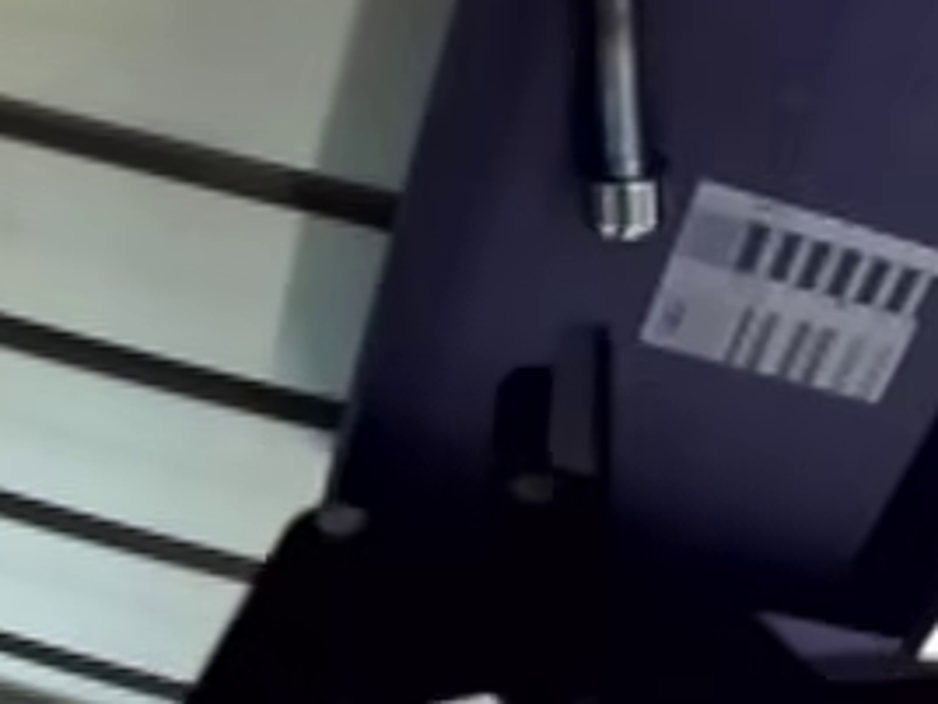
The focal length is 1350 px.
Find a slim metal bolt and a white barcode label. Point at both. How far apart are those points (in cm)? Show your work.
Slim metal bolt: pixel (621, 194), depth ≈ 22.4 cm
White barcode label: pixel (792, 288), depth ≈ 24.9 cm
Gap in the image plane ≈ 3.6 cm
Depth gap = 24.9 − 22.4 = 2.5 cm
Total distance = √(gap in the image plane² + depth gap²) = √(3.6² + 2.5²) = 4.4 cm
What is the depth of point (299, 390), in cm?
27.5
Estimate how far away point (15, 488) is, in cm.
28.2
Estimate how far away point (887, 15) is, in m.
0.224
